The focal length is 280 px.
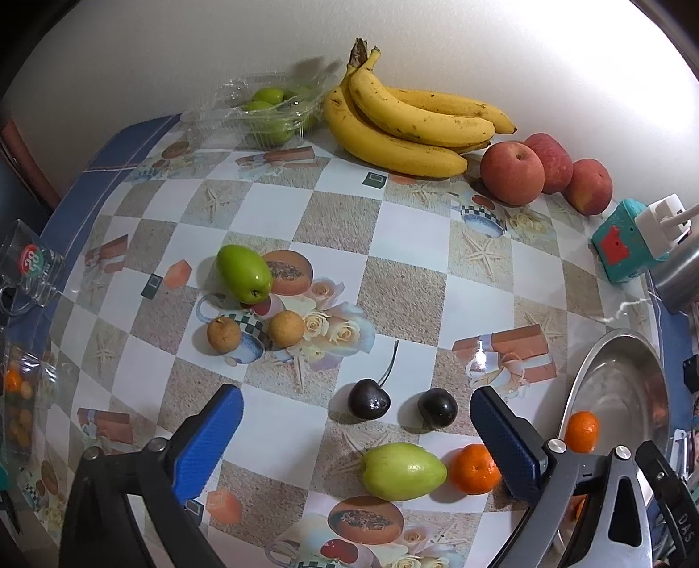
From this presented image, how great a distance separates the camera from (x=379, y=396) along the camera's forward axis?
0.161 metres

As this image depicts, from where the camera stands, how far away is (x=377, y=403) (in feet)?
0.522

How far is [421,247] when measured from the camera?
22.6 cm

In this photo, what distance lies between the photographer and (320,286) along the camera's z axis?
0.214m

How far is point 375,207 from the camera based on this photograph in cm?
24.5

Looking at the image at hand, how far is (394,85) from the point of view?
0.964ft

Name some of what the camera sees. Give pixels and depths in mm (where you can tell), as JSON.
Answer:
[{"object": "pale green fruit", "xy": [402, 470], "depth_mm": 127}, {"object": "checked tablecloth", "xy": [407, 224], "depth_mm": 236}, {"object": "steel bowl", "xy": [626, 362]}, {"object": "tangerine", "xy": [475, 468], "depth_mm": 129}]

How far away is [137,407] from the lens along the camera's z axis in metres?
0.164

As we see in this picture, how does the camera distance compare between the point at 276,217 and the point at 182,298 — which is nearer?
the point at 182,298

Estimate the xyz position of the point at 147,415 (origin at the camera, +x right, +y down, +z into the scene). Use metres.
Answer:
(-0.170, 0.104, 0.162)

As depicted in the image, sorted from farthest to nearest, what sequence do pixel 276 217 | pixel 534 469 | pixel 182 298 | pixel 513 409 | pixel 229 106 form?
pixel 229 106 → pixel 276 217 → pixel 182 298 → pixel 513 409 → pixel 534 469

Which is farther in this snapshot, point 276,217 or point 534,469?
point 276,217

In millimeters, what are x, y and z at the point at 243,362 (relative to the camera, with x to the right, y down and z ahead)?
(-79, 57, 187)

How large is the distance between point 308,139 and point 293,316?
23.5 cm

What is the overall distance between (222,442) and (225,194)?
0.246 metres

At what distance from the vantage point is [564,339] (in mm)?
191

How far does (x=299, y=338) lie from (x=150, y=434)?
157 mm

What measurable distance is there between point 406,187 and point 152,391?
0.984 ft
